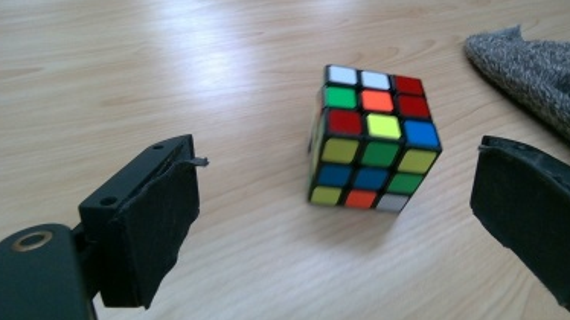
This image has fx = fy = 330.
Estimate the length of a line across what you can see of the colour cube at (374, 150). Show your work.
True span ~ 7.4 cm
Edges: (369, 207), (383, 74)
Apparent span = sqrt((383 - 369)**2 + (207 - 74)**2) = 134 px
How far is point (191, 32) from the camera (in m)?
0.297
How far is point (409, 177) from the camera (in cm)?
16.7
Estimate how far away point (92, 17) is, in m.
0.295
